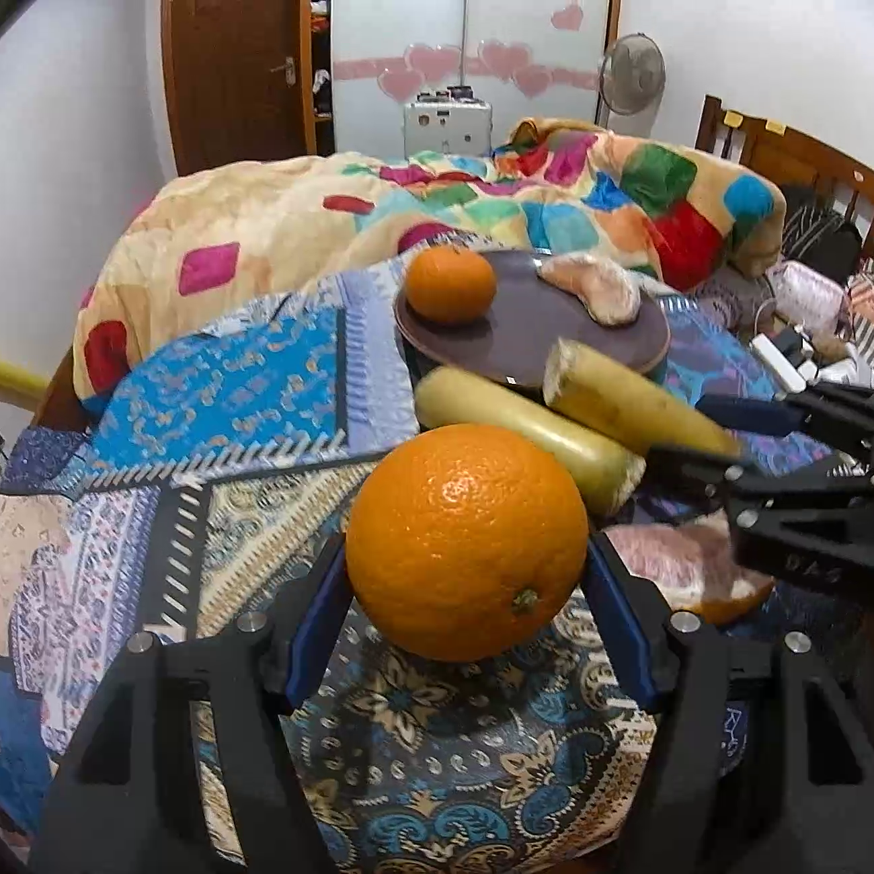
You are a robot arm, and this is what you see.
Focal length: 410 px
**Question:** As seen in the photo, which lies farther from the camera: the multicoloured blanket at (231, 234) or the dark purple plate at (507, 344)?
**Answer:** the multicoloured blanket

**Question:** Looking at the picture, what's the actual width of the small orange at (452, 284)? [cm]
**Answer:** approximately 6.0 cm

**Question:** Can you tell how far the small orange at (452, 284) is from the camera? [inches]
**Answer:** approximately 9.8 in

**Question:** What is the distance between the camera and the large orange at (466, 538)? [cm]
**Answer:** approximately 8.5 cm

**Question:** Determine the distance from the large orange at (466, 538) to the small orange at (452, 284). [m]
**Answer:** approximately 0.202 m

